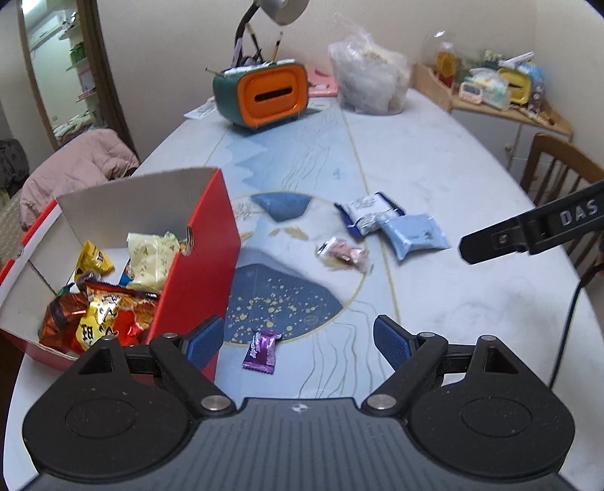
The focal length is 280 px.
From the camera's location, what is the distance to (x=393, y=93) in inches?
23.88

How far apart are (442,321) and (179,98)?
1205 millimetres

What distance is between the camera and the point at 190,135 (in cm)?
64.4

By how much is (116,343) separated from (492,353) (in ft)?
0.436

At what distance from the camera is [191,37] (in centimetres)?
79.6

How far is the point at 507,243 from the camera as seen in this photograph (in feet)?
0.384

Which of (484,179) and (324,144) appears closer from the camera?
(484,179)

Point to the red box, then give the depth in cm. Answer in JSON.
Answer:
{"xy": [196, 272], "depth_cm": 21.8}

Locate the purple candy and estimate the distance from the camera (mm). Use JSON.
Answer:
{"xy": [261, 351], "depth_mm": 239}

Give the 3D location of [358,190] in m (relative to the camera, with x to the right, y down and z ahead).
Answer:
(0.090, -0.093, 0.412)

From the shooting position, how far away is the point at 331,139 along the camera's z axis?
1.799ft

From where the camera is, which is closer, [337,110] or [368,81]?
[368,81]

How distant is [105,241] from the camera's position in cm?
35.2

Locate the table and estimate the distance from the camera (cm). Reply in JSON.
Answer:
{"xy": [453, 189], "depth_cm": 40.3}

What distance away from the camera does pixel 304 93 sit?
600mm

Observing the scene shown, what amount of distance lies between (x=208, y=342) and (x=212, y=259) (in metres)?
0.146

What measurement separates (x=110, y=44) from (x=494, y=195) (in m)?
1.441

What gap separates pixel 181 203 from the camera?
1.014 ft

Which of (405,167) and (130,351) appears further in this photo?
(405,167)

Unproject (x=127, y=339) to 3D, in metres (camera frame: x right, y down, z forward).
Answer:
(-0.158, 0.081, 0.219)
